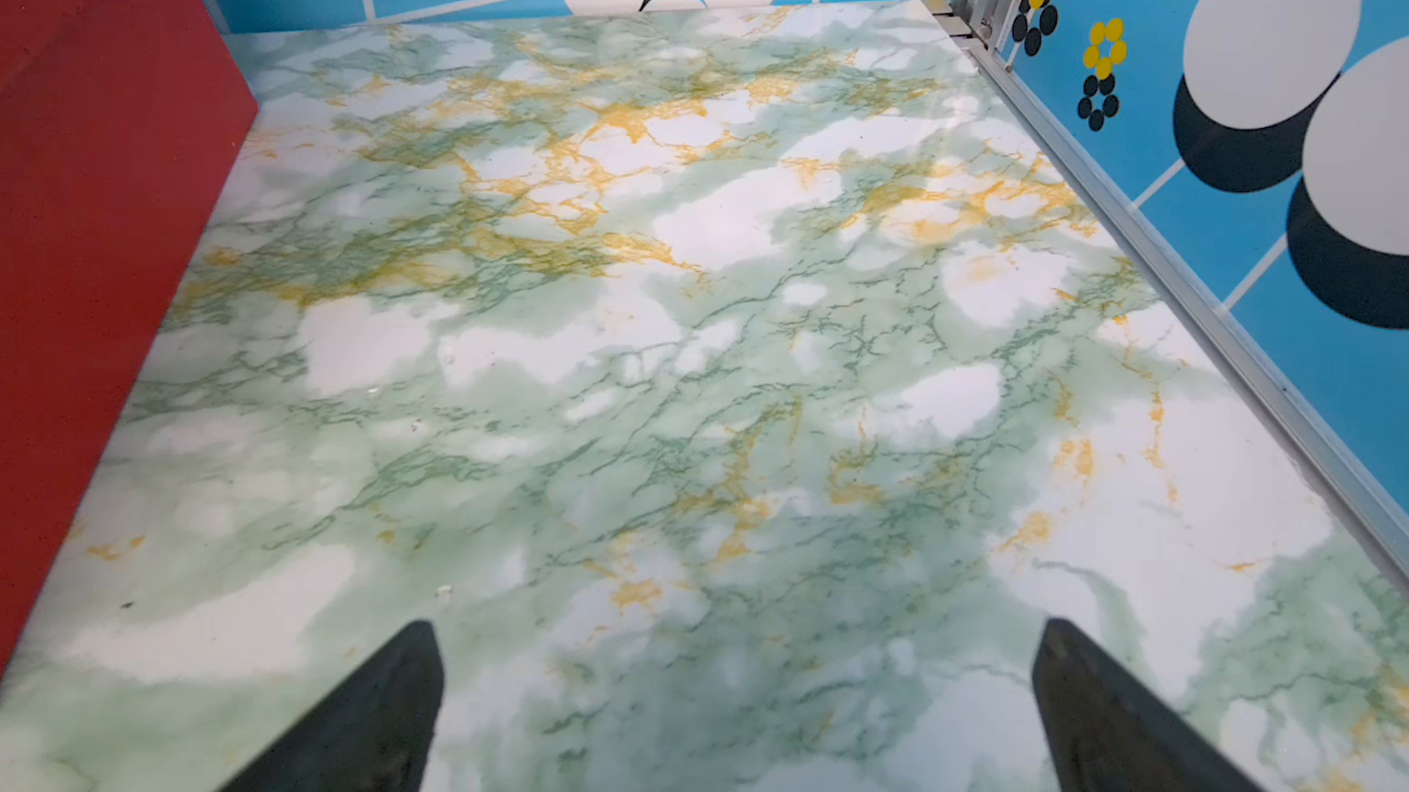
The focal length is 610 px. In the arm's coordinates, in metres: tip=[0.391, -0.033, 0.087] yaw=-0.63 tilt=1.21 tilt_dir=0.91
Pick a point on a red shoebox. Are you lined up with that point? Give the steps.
Red shoebox: at (31, 105)
Spot straight below the gripper: (704, 750)
Error right in the picture ≈ -0.193 m
Error up in the picture ≈ 0.124 m
Picture right, in the arm's axes = (cos(yaw), sin(yaw)) = (cos(-0.63), sin(-0.63)) = (0.808, -0.589)
Picture up, in the arm's axes = (-sin(yaw), cos(yaw)) = (0.589, 0.808)
Move = error right · picture right + error up · picture up = -0.193 · (0.808, -0.589) + 0.124 · (0.589, 0.808) = (-0.083, 0.214) m
Target = tip + move = (0.391, -0.033) + (-0.083, 0.214) = (0.308, 0.181) m
Distance to move = √((-0.083)² + 0.214²) = 0.230 m
Lined up (within 0.02 m)? 0.230 ≥ 0.02, so no
